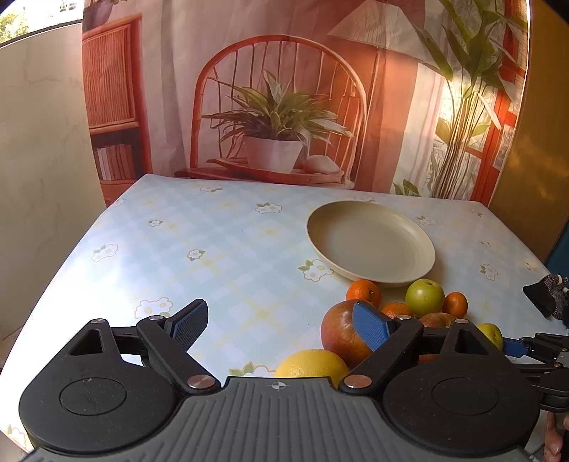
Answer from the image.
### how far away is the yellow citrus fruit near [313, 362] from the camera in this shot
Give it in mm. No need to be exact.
183mm

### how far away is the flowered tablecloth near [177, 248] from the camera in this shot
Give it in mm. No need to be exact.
354mm

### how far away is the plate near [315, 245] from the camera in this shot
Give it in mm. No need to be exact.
356mm

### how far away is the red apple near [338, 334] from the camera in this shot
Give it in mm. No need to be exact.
209mm

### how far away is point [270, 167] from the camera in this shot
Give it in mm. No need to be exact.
635mm

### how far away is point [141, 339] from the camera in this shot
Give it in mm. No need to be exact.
83mm

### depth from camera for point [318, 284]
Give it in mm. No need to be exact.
318mm

